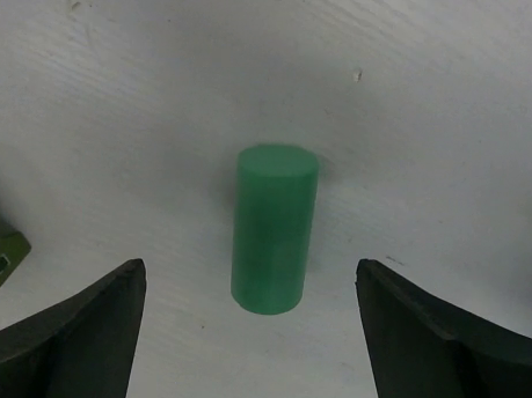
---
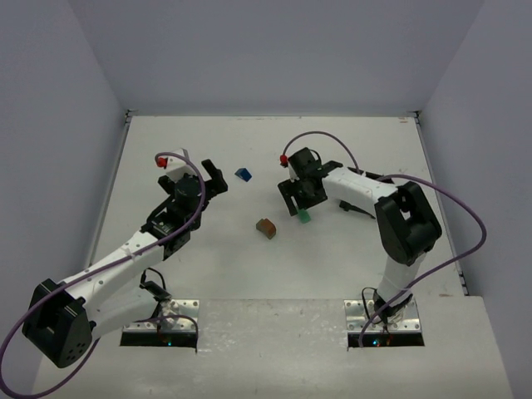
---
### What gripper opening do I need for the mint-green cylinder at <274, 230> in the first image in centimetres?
2.7cm

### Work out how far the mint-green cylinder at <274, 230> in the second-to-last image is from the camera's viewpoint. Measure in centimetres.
15.4cm

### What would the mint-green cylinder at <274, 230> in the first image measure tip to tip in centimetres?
6.3cm

